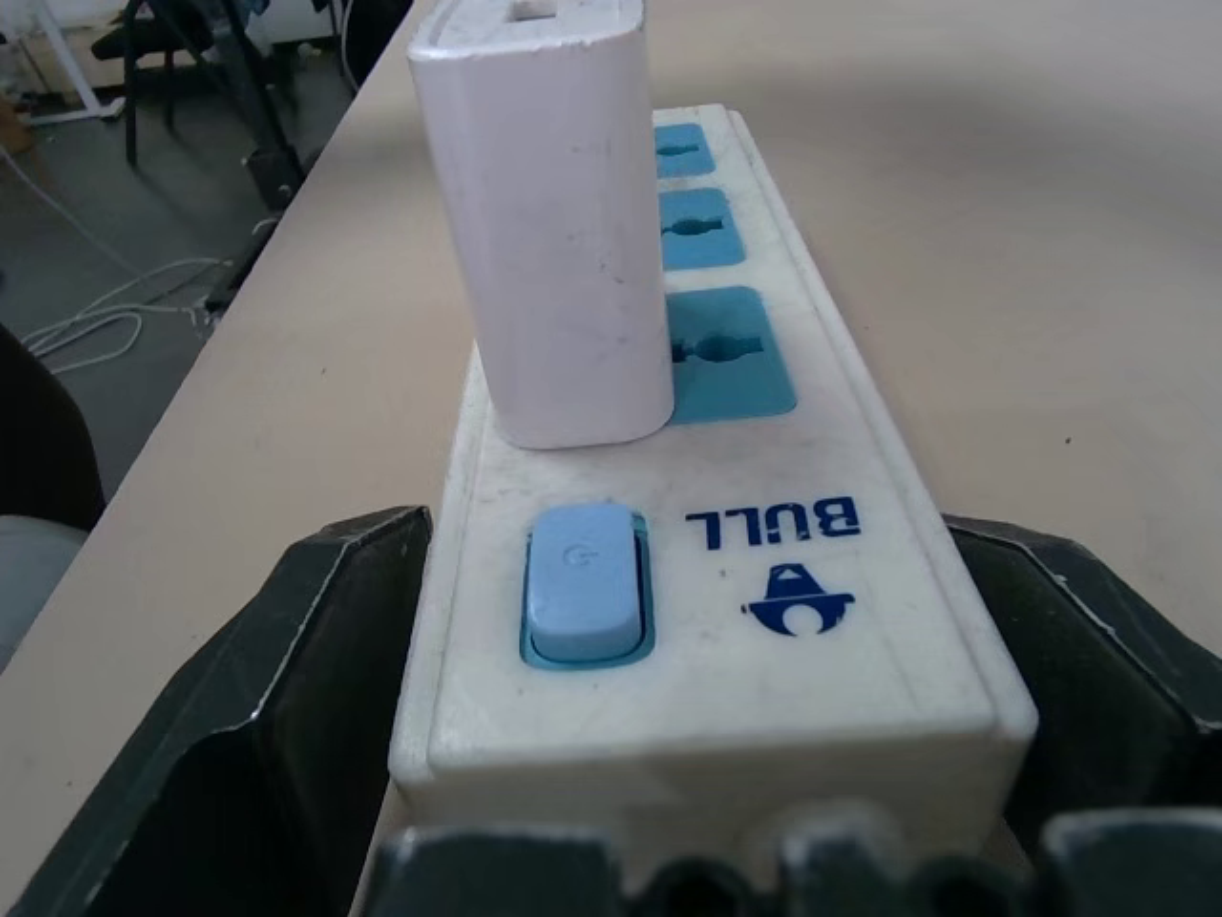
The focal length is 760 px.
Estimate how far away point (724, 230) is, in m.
0.13
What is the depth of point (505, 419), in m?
0.09
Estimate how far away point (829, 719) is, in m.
0.06
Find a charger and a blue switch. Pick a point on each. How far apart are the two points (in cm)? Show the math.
Charger: pixel (545, 228), depth ≈ 7.5 cm
Blue switch: pixel (583, 583), depth ≈ 7.2 cm
Offset across the image ≈ 3.5 cm
Depth offset = 7.5 − 7.2 = 0.3 cm
Total distance = √(offset across the image² + depth offset²) = √(3.5² + 0.3²) = 3.5 cm
